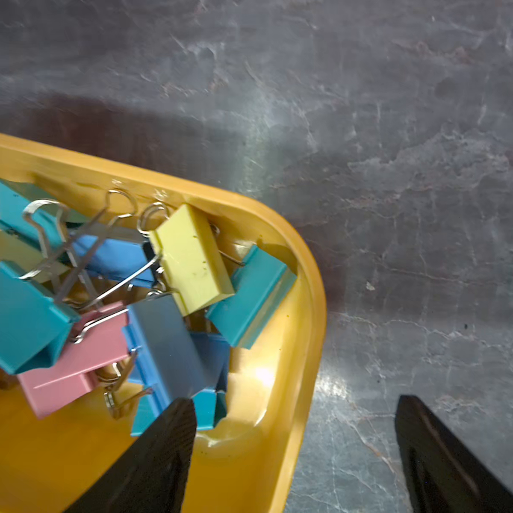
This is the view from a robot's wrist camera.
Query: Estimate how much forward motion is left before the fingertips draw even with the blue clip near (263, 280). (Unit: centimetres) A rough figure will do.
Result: 8 cm
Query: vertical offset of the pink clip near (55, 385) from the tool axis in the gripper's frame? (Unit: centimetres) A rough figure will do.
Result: down 6 cm
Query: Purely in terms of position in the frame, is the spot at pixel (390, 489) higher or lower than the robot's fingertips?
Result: lower
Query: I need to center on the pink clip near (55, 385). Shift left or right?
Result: left
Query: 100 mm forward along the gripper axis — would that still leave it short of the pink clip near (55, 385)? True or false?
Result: false
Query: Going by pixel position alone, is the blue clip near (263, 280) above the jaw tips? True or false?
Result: true
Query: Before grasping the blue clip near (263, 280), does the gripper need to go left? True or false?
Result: true
